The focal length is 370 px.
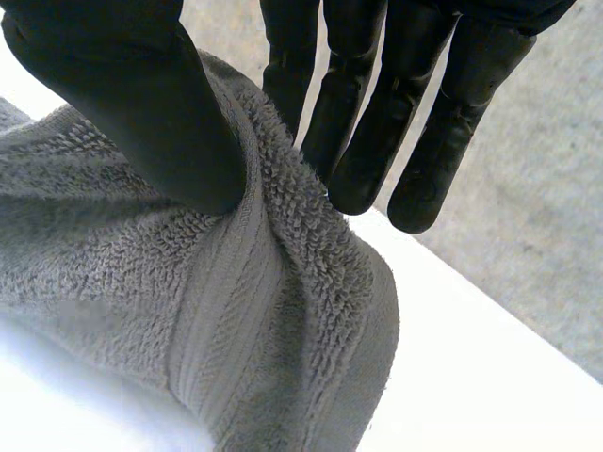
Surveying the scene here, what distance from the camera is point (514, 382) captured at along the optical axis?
0.520 meters

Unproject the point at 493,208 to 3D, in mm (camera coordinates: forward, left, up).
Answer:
(603, -318, 24)

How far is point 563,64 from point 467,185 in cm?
21.0

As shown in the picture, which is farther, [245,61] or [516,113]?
[245,61]

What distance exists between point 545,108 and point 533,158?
0.237 ft

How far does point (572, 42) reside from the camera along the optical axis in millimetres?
503

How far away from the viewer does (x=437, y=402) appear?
0.459 metres

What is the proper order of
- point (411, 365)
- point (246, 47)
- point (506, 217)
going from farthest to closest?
point (246, 47) > point (506, 217) > point (411, 365)

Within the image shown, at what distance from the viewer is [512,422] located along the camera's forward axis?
0.474 metres

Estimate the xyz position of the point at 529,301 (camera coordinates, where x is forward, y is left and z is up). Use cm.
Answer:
(60.3, -38.0, -12.9)

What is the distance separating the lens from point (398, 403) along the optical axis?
43.9 cm

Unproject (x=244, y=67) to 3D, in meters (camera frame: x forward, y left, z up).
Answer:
(0.814, 0.118, 0.342)

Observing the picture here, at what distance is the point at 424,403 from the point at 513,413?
0.450ft

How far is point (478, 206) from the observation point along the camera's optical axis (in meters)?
0.615

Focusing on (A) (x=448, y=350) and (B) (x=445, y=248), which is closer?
(A) (x=448, y=350)

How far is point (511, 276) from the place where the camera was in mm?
610

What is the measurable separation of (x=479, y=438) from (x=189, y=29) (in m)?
0.969

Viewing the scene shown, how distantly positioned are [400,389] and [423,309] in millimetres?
143

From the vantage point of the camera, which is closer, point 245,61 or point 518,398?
point 518,398

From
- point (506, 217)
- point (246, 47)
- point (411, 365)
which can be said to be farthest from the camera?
point (246, 47)

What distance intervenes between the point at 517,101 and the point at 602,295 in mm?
316

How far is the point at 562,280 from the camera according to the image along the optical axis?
570mm

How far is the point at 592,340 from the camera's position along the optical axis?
1.859 ft
